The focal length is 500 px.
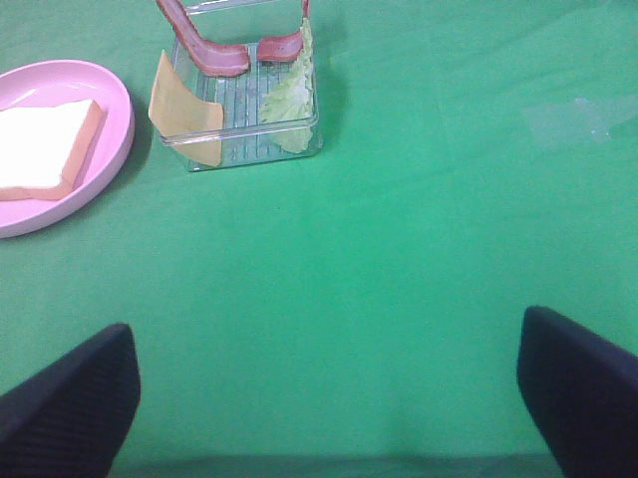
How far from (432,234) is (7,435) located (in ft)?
1.085

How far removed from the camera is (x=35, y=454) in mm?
80

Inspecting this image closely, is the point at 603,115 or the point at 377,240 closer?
the point at 377,240

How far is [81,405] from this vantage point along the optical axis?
0.094m

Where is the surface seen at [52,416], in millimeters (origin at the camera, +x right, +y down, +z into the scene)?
(-45, 33, 85)

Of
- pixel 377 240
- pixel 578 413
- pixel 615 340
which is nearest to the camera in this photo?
pixel 578 413

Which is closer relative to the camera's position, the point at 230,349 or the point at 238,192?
the point at 230,349

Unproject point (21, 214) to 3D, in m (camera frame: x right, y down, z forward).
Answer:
(-0.257, -0.006, 0.434)

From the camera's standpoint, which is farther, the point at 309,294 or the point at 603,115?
the point at 603,115

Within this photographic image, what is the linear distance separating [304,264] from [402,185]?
10.4 cm

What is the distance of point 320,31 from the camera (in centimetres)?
53.3

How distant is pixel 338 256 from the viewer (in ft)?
1.237

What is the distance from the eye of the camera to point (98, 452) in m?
0.100

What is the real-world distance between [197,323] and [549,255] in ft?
0.840

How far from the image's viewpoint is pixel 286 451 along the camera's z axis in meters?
0.307

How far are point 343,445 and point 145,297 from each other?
0.599ft

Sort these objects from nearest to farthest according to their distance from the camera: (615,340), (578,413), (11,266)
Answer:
(578,413) → (615,340) → (11,266)

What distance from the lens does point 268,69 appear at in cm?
51.0

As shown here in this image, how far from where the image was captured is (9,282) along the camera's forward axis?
0.403 m

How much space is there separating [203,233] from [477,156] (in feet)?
0.764

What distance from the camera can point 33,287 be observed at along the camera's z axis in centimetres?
39.8

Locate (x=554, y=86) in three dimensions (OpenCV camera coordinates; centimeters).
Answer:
(20.9, -11.9, 44.5)

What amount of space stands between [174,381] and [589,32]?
1.567 ft
